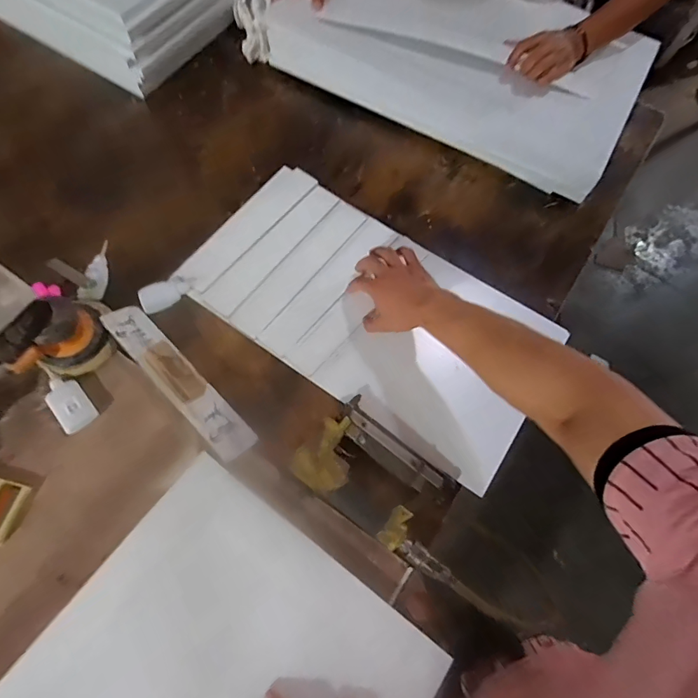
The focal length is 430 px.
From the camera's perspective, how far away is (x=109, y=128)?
78.6cm

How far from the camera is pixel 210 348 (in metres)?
0.647

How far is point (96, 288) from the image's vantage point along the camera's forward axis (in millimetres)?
660

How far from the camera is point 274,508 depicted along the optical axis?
54.7cm

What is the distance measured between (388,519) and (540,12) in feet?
3.466

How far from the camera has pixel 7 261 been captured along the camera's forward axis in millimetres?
693

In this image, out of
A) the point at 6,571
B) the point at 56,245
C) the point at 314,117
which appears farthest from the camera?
the point at 314,117

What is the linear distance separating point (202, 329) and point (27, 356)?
0.221m

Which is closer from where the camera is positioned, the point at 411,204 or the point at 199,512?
the point at 199,512

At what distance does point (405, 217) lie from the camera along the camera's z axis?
771 mm

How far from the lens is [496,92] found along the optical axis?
0.770m

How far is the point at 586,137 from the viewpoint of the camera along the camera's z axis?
74.7 cm

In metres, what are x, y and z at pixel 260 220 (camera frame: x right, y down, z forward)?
(-0.149, -0.217, 0.723)

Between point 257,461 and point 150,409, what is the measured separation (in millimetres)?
180

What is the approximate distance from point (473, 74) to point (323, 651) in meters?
0.925

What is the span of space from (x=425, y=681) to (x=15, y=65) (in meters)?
1.224

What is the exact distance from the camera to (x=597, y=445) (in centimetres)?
33.9

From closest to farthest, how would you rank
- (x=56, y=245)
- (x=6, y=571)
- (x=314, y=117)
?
1. (x=6, y=571)
2. (x=56, y=245)
3. (x=314, y=117)

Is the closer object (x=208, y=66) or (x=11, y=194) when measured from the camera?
(x=11, y=194)

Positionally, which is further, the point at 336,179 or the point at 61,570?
the point at 336,179

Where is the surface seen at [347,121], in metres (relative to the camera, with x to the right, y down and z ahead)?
(-0.003, -0.450, 0.845)

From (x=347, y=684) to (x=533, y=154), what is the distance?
0.875 meters

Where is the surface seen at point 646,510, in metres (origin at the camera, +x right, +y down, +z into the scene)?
(0.195, 0.106, 0.280)
